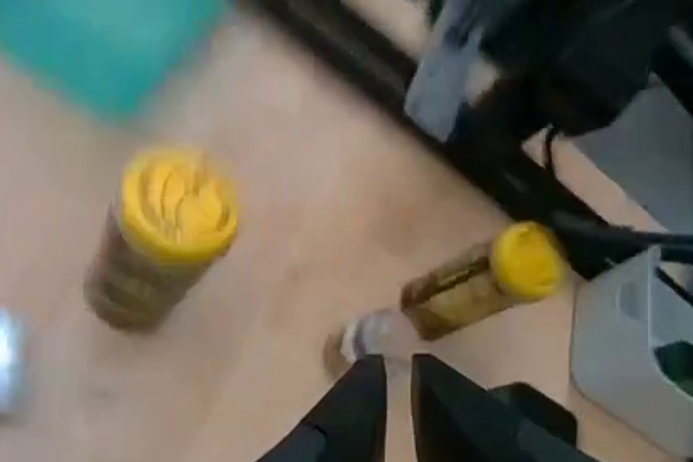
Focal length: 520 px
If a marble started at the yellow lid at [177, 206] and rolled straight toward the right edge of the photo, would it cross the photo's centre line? yes
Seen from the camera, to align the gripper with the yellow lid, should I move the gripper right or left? left
